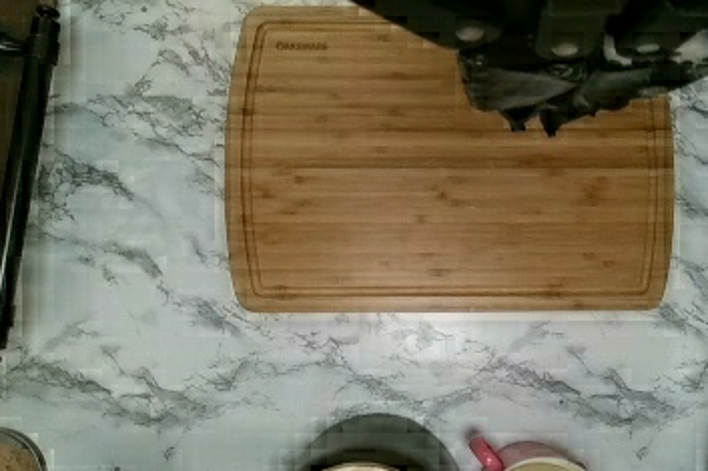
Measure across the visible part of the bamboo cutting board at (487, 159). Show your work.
Physical size: about 42.0 cm
Edges: (225, 159), (672, 159)
Size in pixels = 672 - 225 = 447 px
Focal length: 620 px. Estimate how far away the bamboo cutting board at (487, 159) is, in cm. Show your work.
Distance = focal length * physical size / size in pixels = 620 * 42.0 / 447 = 58.3 cm
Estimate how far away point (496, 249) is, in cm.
57.5
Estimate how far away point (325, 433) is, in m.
0.56
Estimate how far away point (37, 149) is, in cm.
50.5
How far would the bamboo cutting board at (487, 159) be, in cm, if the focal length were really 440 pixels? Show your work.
Distance = focal length * physical size / size in pixels = 440 * 42.0 / 447 = 41.3 cm
